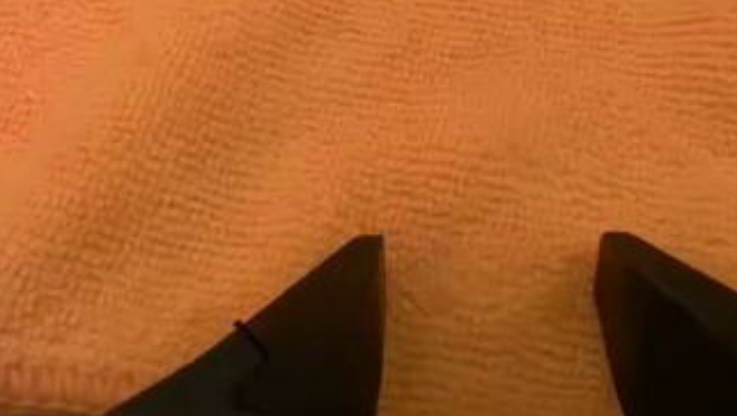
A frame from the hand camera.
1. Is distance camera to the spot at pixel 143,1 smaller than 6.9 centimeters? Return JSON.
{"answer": false}
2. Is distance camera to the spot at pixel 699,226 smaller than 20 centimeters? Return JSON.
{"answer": true}
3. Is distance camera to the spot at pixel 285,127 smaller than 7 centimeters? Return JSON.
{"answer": false}
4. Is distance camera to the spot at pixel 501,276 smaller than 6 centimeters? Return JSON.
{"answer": false}
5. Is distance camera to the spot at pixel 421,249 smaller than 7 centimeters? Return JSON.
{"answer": false}
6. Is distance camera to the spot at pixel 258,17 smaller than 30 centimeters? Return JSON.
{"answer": true}
